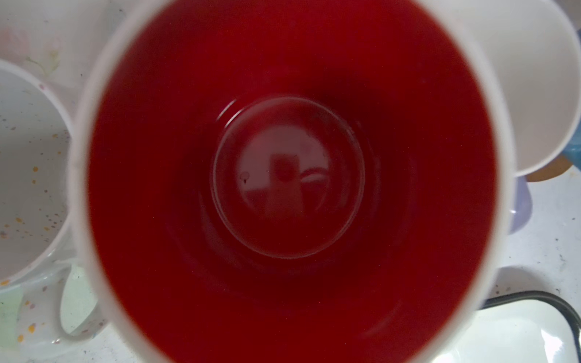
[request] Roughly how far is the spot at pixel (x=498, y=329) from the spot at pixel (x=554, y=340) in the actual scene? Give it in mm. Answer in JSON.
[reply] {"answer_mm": 43}
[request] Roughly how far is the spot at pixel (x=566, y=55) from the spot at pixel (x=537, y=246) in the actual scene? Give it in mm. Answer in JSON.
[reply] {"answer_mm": 164}
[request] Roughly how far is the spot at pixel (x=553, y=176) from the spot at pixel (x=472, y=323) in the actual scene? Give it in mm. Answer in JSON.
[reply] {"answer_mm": 134}
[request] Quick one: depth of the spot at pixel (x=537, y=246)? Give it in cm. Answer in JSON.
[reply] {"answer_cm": 20.9}
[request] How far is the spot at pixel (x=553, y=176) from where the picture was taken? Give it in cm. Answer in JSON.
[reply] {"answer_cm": 20.5}
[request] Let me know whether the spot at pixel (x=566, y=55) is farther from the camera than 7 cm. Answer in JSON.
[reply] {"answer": true}
